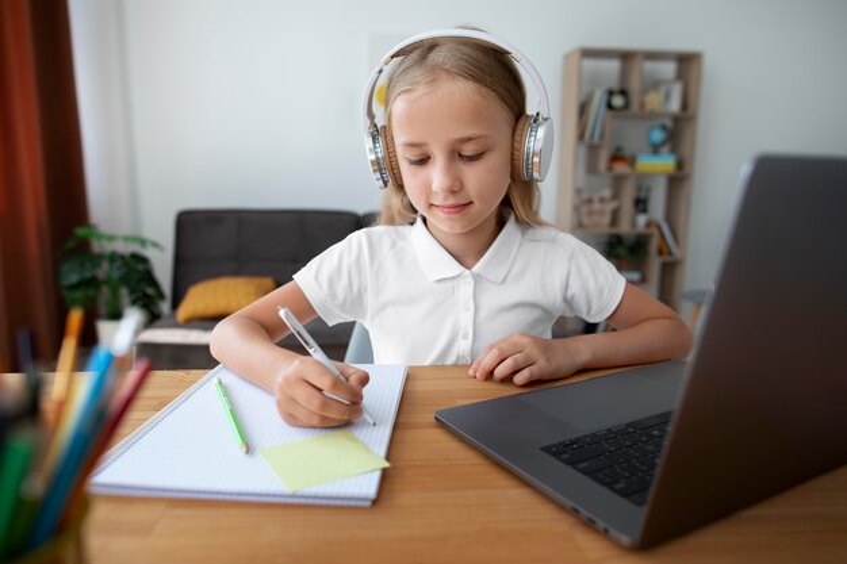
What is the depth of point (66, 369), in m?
0.275
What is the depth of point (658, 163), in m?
3.420
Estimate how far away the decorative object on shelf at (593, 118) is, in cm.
332.2
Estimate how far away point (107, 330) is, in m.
2.736
